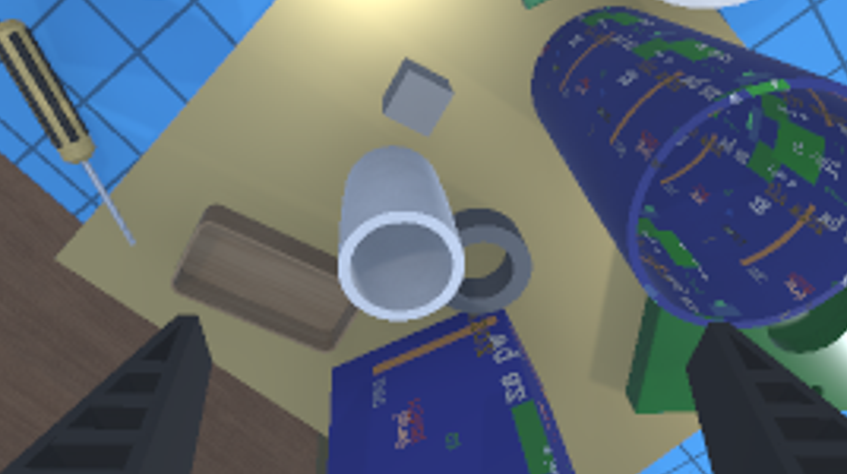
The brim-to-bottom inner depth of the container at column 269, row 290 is 1.6 centimeters.
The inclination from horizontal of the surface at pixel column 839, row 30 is 0°.
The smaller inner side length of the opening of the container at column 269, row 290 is 4.0 centimeters.
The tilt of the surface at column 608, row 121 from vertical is 2°.
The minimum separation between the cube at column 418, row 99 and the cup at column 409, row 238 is 1.4 centimeters.
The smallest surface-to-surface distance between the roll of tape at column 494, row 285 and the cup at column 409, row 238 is 0.7 centimeters.
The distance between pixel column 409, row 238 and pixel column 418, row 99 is 6.9 centimeters.
